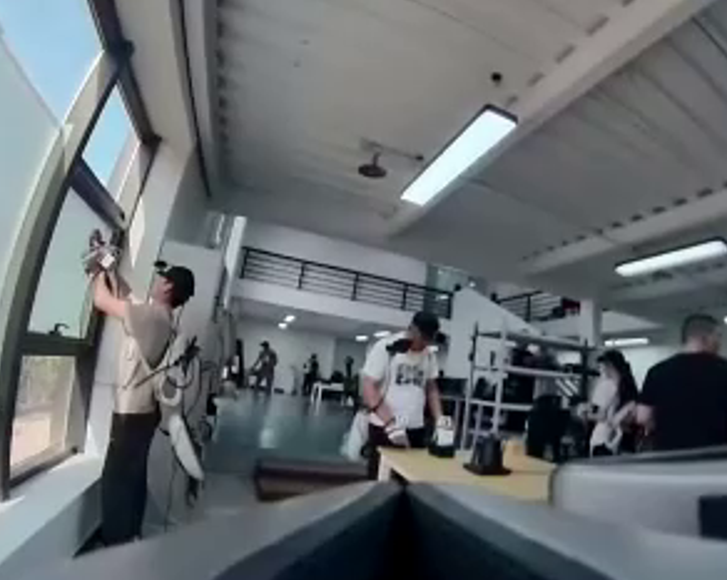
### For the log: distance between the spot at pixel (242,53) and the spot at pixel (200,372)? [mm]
1987 mm

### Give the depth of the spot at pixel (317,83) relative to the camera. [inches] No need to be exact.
85 in

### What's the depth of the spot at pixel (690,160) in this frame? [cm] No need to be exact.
203 cm

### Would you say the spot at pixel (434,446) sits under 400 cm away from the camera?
yes

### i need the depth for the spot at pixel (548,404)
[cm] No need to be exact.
320 cm

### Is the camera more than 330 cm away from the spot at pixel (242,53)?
no

